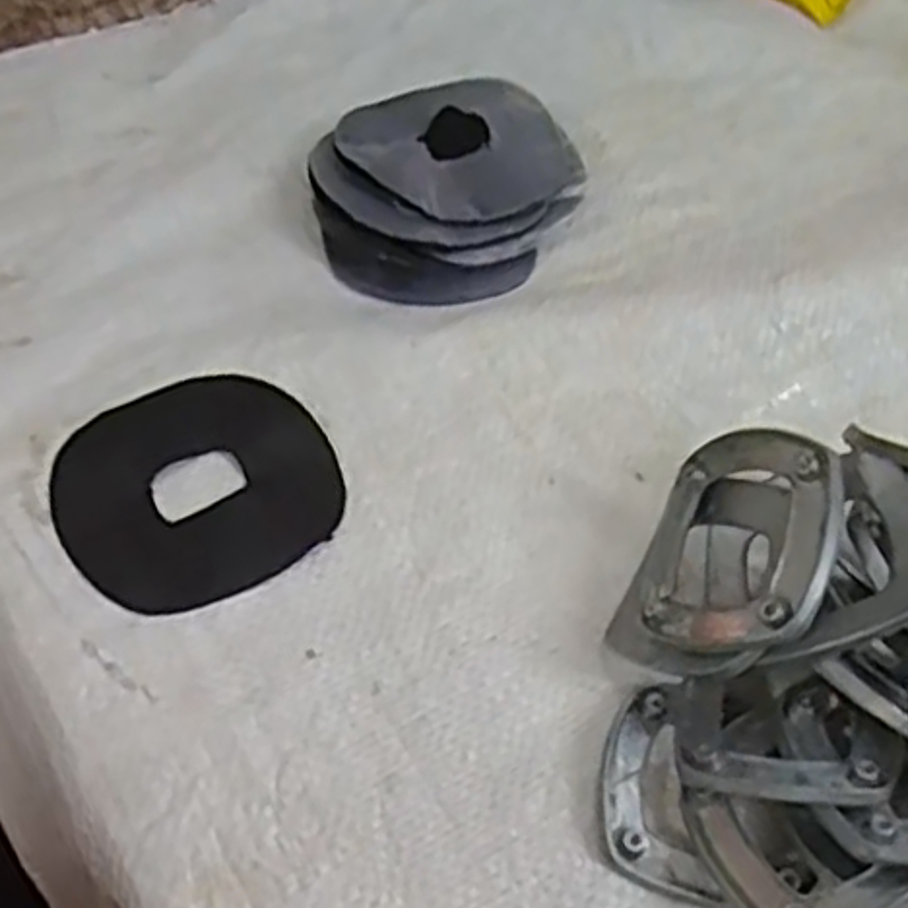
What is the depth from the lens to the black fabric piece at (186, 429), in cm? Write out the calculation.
Edge pixels: (63, 548), (328, 438)
True span across the line of sight ≈ 8.7 cm
Span in pixels = √((328 − 63)² + (548 − 438)²) = 287 px
Focal length ≈ 1100 px
Distance from the camera = focal length × true span ÷ span in pixels = 1100 × 8.7 ÷ 287 = 33.3 cm
